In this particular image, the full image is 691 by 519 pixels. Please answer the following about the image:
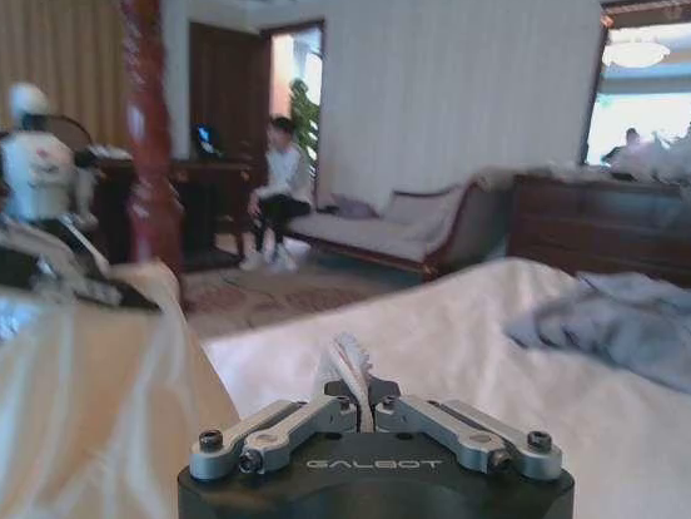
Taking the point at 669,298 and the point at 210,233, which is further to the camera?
the point at 210,233

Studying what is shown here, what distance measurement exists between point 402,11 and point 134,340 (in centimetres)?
421.7

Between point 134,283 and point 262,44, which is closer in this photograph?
point 134,283

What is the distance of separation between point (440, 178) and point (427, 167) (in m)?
0.151

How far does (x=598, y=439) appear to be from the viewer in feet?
1.954

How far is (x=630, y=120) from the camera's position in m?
2.975

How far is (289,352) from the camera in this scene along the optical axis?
2.514 feet

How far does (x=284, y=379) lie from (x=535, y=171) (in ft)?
9.115

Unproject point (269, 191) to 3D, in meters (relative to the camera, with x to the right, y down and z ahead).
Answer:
(-0.592, -0.532, 3.841)

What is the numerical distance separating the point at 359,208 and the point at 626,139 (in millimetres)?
2024

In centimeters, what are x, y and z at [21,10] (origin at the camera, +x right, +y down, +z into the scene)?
(-272.1, -209.1, 409.4)

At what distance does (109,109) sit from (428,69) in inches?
119.05

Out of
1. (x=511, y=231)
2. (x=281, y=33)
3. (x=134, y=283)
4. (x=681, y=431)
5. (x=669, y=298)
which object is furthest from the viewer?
(x=281, y=33)

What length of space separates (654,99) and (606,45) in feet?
1.432

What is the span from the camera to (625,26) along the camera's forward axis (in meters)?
2.928

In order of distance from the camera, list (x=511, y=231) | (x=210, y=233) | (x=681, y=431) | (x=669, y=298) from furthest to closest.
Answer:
(x=210, y=233), (x=511, y=231), (x=669, y=298), (x=681, y=431)

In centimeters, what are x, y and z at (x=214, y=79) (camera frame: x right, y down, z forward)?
(-129.0, -177.1, 484.8)

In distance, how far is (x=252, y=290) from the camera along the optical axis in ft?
10.749

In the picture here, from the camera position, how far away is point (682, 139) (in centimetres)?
254.5

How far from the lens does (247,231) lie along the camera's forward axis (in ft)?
13.639

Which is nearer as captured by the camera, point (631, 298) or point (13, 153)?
point (631, 298)

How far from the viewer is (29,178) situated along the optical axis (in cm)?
222.3

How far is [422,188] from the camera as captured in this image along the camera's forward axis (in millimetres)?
4021
